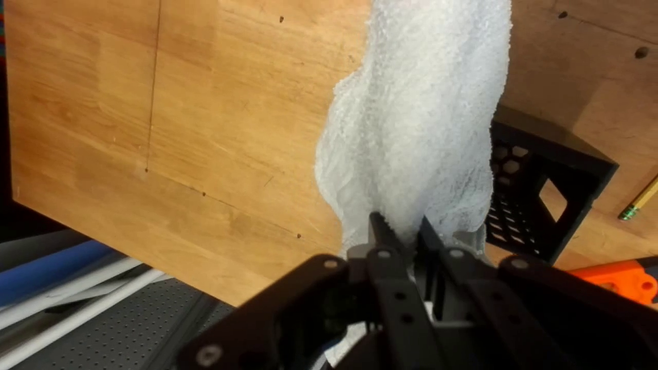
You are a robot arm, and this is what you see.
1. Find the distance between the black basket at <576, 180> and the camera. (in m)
about 0.258 m
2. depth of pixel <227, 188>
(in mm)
about 472 mm
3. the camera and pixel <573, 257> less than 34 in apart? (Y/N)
Y
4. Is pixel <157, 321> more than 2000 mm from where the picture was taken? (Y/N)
N
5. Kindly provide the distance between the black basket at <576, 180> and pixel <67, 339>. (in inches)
about 43.8 in
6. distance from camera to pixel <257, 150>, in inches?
about 17.4 in
